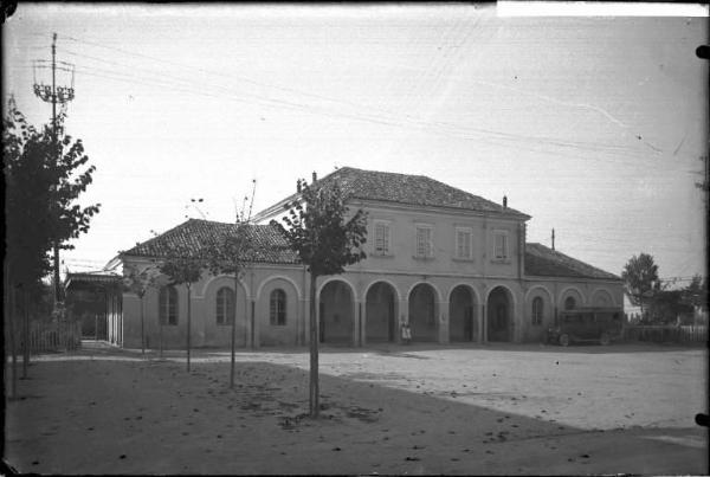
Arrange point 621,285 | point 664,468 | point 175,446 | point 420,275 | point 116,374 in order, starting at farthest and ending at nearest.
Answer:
point 621,285, point 420,275, point 116,374, point 175,446, point 664,468

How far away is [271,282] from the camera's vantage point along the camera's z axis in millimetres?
29047

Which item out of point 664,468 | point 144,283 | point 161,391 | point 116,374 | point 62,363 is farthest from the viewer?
point 144,283

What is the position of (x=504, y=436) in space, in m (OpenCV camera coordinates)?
(1.94, 2.56, 7.75)

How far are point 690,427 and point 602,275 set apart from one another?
109 ft

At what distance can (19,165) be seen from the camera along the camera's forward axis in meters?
9.43

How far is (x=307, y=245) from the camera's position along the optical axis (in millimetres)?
9523

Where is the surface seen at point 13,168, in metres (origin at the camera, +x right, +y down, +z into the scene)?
(-5.30, -1.08, 9.29)

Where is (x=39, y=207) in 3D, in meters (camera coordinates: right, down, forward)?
(-5.05, -0.49, 9.58)

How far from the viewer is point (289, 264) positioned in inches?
1152

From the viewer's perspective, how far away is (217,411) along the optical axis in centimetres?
950

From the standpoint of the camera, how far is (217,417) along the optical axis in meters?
8.93

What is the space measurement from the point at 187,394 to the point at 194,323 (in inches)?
639

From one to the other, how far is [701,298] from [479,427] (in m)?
3.87

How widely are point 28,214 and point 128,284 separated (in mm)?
16157

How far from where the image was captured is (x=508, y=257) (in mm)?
35062

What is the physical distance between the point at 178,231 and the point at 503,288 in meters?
18.8

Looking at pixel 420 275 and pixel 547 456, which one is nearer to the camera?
pixel 547 456

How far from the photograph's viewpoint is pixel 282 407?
32.9 feet

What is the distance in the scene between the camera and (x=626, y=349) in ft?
96.0

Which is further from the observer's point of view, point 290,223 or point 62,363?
point 62,363

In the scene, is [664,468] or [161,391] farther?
[161,391]

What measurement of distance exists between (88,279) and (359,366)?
614 inches
